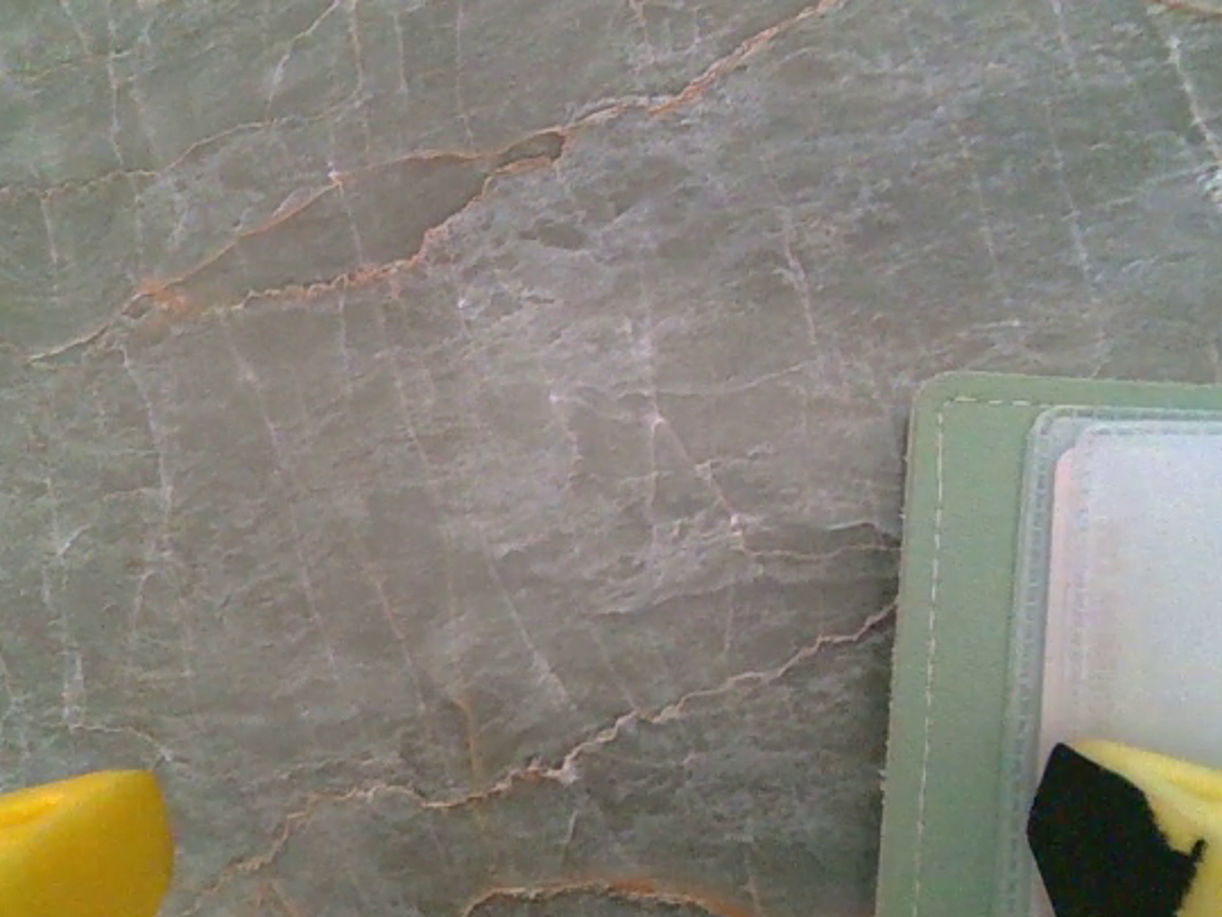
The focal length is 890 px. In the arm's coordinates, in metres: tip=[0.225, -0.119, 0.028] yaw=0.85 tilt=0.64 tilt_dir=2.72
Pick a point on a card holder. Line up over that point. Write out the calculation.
Card holder: pixel (960, 691)
Going straight down, the gripper lands at: (638, 759)
Gap right in the picture ~ 0.039 m
Gap up in the picture ~ 0.009 m
Picture right, in the arm's axes = (cos(yaw), sin(yaw)) = (cos(0.85), sin(0.85)) = (0.660, 0.751)
Picture up, in the arm's axes = (-sin(yaw), cos(yaw)) = (-0.751, 0.660)
Move = gap right * picture right + gap up * picture up = 0.039 * (0.660, 0.751) + 0.009 * (-0.751, 0.660) = (0.019, 0.035) m
Goal = tip + move = (0.225, -0.119) + (0.019, 0.035) = (0.244, -0.084) m
Distance to move = sqrt(0.019**2 + 0.035**2) = 0.040 m
Lined up before moving (within 0.02 m)? 0.040 >= 0.02, so no
